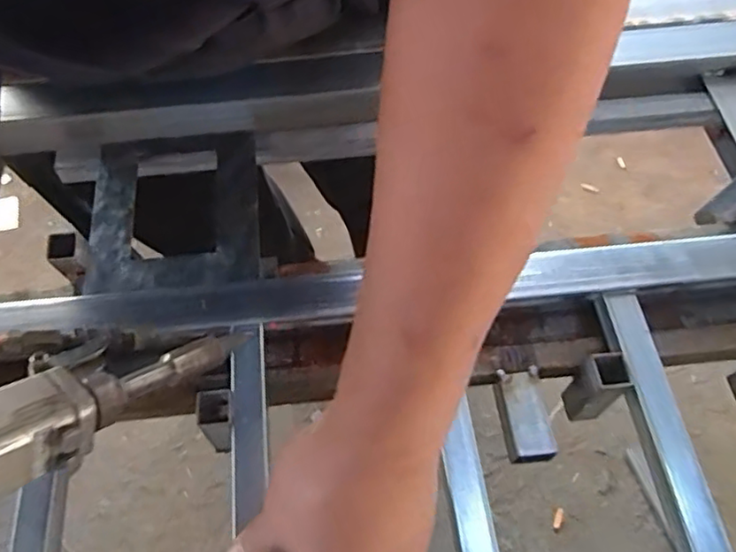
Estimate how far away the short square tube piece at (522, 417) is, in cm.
38.7
